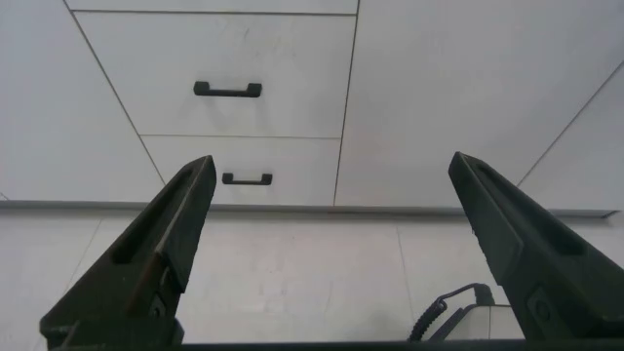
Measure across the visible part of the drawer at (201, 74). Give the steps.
True span ~ 37.1 cm
Edges: (106, 73), (348, 76)
Apparent span = sqrt((348 - 106)**2 + (76 - 73)**2) = 242 px
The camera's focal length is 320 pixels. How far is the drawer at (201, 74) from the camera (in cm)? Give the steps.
Distance from the camera = focal length * true span / apparent span = 320 * 37.1 / 242 = 49.1 cm
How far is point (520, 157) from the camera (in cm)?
62.4
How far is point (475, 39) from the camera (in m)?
0.438
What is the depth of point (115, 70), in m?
0.481
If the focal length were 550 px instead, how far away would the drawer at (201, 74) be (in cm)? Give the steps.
Distance from the camera = focal length * true span / apparent span = 550 * 37.1 / 242 = 84.3 cm
